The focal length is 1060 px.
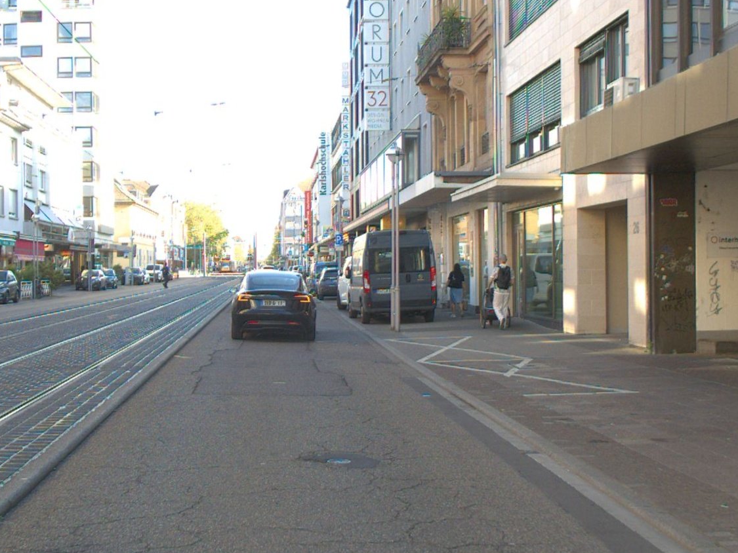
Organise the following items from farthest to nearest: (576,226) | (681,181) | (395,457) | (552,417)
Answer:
(576,226) → (681,181) → (552,417) → (395,457)

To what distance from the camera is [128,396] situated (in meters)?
12.0

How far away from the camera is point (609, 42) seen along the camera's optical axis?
70.0ft

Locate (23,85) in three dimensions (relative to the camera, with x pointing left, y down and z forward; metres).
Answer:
(25.42, -13.40, 76.15)

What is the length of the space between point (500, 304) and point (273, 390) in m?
13.3

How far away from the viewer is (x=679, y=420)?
10.5 m

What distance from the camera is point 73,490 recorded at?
714 centimetres

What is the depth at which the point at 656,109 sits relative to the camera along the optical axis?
14300mm

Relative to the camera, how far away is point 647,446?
895 centimetres

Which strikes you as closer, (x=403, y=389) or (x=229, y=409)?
(x=229, y=409)

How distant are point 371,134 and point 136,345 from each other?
49.0m

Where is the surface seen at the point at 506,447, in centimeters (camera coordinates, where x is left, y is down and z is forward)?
(-115, 137, 907)

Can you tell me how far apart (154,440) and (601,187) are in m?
14.3

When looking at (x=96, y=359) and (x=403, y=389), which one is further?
(x=96, y=359)

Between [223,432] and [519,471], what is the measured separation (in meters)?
3.03

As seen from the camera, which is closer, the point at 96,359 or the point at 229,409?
the point at 229,409

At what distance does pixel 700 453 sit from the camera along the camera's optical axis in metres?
8.69

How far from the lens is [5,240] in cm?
5817

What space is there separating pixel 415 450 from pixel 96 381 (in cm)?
555

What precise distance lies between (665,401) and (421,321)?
622 inches

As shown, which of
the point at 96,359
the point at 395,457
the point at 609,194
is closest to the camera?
the point at 395,457

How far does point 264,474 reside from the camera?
7801 mm

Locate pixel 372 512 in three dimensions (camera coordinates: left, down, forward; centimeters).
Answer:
(-2, 141, 667)
